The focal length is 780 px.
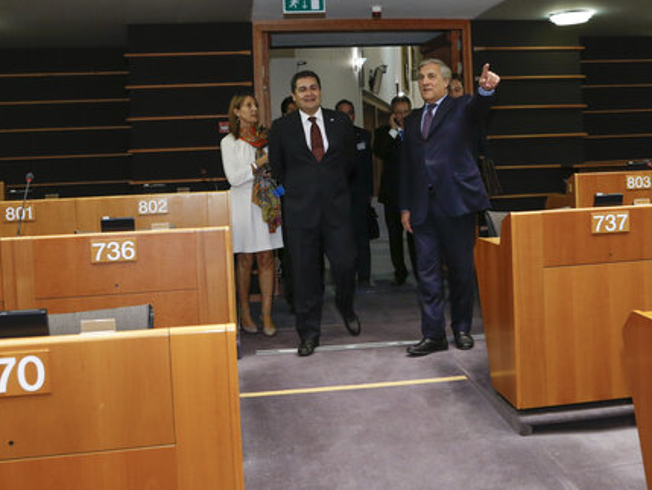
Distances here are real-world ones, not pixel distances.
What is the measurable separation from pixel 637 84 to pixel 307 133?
20.5ft

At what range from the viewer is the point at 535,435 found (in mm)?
2733

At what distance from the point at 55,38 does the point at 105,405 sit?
25.7ft

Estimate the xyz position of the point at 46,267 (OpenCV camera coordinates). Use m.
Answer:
(-0.92, 0.07, 2.66)

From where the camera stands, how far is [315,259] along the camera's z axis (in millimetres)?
4137

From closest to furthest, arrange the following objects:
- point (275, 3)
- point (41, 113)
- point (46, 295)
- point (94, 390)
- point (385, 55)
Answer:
point (94, 390), point (46, 295), point (275, 3), point (41, 113), point (385, 55)

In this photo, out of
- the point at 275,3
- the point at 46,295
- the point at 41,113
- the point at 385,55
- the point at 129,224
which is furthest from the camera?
the point at 385,55

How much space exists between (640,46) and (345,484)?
805cm

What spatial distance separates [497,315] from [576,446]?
57cm

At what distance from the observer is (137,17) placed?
22.9 feet

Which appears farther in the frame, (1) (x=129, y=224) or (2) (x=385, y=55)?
(2) (x=385, y=55)

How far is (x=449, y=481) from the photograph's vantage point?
7.86 feet

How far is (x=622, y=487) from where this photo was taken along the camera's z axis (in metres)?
2.26

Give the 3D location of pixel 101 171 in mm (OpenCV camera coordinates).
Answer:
(-2521, -829, 9035)

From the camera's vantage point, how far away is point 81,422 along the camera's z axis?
1201 millimetres

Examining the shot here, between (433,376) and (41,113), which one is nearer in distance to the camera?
(433,376)

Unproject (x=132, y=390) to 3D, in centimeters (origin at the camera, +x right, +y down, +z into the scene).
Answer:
(-29, 22, 120)

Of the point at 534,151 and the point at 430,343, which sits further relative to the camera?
the point at 534,151

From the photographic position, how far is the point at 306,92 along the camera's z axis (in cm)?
403

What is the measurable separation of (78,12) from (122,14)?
0.36 metres

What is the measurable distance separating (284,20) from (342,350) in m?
3.76

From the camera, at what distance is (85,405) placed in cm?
120

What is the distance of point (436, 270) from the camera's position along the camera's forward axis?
379cm
